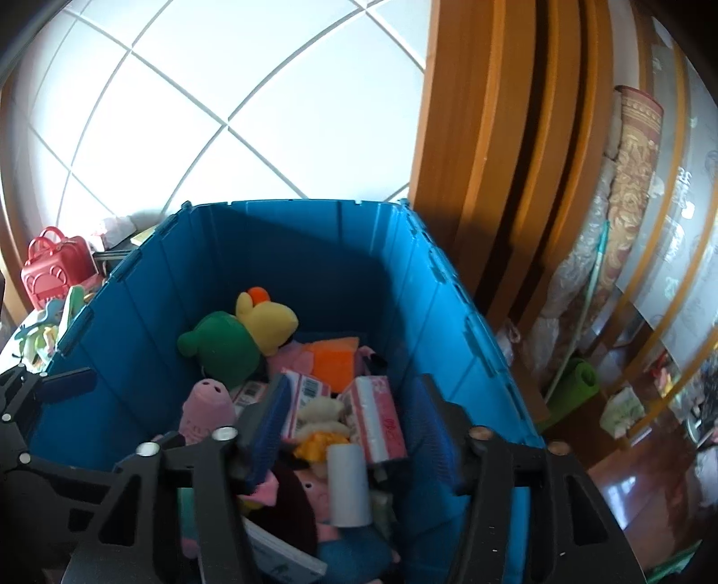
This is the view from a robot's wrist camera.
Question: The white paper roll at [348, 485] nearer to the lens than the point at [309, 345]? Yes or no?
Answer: yes

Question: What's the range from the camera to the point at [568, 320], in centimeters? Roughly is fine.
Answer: Roughly 77 cm.

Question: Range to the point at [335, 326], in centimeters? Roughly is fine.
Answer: The point at [335, 326] sits about 57 cm away.

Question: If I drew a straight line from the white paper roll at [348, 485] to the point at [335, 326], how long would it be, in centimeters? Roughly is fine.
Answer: approx 35 cm

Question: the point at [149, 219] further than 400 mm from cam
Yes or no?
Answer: yes

